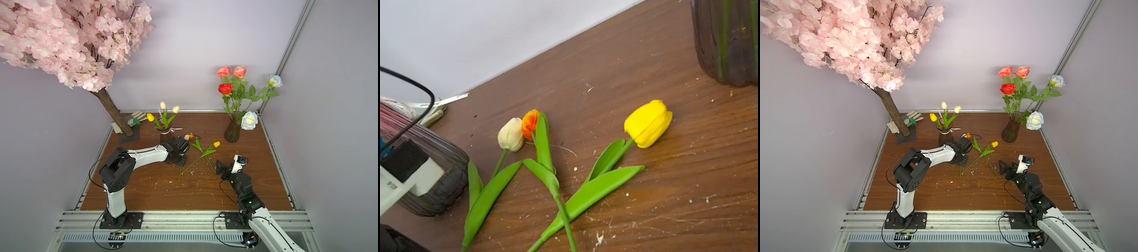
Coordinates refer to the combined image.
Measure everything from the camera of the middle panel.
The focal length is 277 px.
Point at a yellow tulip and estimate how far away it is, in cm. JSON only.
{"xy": [646, 123], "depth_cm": 25.7}
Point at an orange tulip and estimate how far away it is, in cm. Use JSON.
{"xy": [531, 121], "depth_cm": 37.9}
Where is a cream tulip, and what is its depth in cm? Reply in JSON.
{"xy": [511, 133], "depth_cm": 38.5}
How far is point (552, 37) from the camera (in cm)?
60.6
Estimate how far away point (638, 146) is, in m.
0.27
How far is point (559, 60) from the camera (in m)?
0.53
